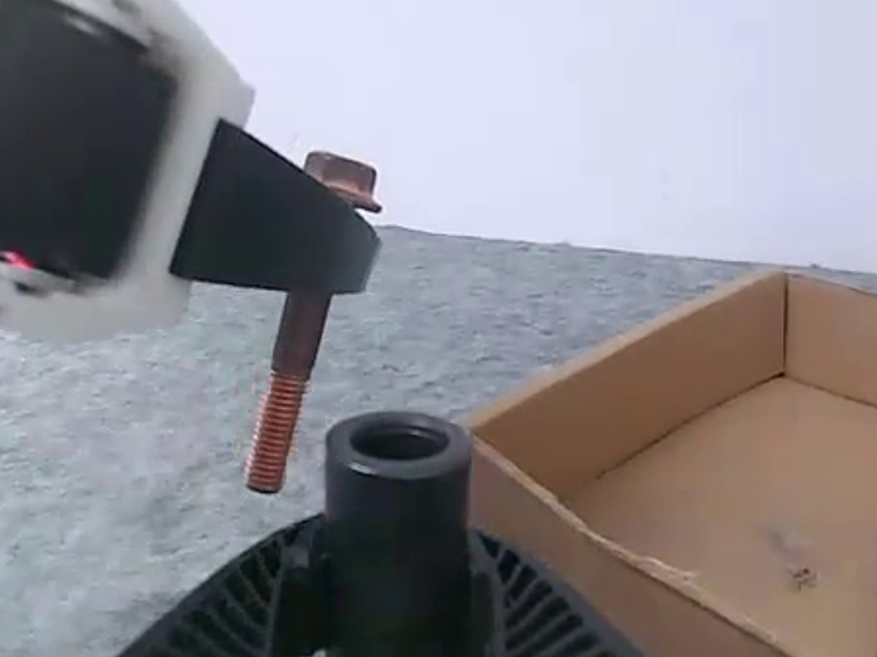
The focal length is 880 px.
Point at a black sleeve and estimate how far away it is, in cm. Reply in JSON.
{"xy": [398, 482], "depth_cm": 10.3}
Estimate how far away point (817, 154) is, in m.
0.394
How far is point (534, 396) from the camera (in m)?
0.232
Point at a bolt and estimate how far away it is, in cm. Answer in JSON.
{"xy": [287, 388], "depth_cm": 18.8}
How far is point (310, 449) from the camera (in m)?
0.302
